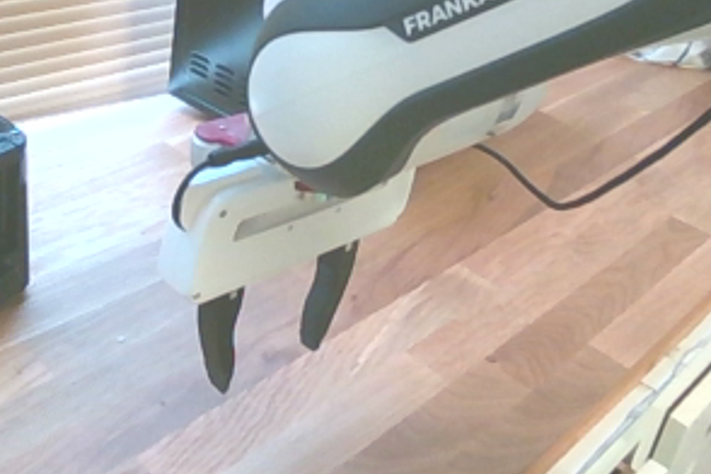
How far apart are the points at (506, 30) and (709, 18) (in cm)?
7.6
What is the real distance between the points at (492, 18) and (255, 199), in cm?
23.8
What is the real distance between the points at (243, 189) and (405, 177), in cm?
15.4
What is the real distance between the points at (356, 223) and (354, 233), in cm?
0.8
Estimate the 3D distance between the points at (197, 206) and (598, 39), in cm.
27.7
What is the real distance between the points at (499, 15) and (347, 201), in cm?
28.7
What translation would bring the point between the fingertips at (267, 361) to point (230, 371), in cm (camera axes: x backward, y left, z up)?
4.6, 2.1, 0.6
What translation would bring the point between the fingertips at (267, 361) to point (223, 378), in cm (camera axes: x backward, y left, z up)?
4.7, 2.6, 0.1
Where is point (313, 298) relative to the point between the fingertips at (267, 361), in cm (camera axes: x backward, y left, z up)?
-1.4, -3.3, 4.2
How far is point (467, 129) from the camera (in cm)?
48.2
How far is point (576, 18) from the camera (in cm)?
37.1
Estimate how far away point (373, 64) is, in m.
0.421
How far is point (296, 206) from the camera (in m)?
0.616
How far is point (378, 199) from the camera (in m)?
0.676
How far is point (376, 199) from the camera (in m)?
0.674
